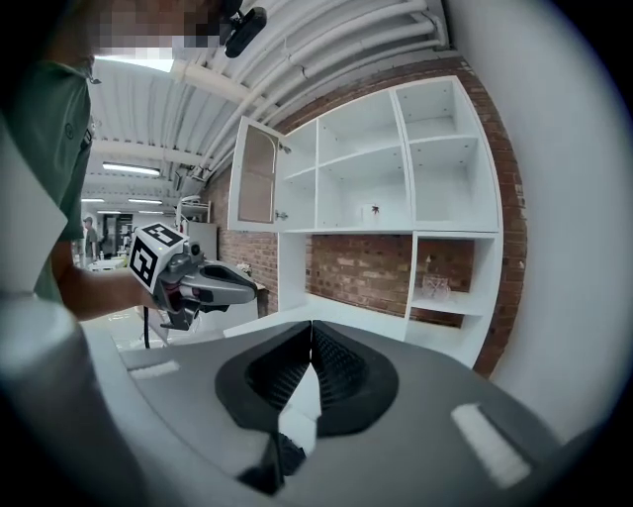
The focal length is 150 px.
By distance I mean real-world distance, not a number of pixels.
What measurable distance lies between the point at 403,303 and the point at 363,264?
31.8cm

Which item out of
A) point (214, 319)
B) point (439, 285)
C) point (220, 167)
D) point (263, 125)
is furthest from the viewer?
point (220, 167)

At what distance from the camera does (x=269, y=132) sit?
764mm

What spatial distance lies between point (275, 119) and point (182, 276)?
1.884 metres

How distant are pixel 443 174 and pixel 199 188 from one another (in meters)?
4.581

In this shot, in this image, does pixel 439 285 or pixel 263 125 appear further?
pixel 263 125

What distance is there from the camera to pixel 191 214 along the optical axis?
2775mm

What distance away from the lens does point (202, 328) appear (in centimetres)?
103.3

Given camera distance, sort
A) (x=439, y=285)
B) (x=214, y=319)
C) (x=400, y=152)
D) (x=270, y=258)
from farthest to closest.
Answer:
(x=270, y=258) > (x=214, y=319) > (x=400, y=152) > (x=439, y=285)

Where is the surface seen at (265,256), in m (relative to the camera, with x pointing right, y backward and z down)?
(-0.498, -1.530, 0.075)

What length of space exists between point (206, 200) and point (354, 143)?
3737mm

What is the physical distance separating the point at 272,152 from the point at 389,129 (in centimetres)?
69.4

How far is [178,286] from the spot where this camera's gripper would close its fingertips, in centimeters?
17.9

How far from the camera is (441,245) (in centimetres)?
61.2

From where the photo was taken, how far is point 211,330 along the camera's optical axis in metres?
1.060

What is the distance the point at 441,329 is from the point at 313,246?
3.071 ft

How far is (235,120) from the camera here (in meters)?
1.218

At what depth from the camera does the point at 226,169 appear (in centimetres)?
228.8

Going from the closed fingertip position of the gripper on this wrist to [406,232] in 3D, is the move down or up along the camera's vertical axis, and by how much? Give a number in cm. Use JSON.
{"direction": "up", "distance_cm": 12.1}

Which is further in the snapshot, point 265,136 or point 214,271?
point 265,136

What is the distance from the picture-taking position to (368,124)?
68.1cm

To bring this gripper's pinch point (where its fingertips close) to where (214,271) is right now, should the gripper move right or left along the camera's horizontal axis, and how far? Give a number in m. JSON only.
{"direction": "left", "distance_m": 0.160}

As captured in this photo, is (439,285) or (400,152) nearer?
(439,285)

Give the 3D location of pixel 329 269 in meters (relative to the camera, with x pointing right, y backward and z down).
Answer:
(0.115, -1.032, 0.139)

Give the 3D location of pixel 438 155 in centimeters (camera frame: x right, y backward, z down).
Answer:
(51.8, -45.3, -38.7)

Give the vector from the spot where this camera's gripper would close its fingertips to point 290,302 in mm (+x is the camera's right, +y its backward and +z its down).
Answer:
(-147, -866, 301)

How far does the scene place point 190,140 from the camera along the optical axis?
176.8 cm
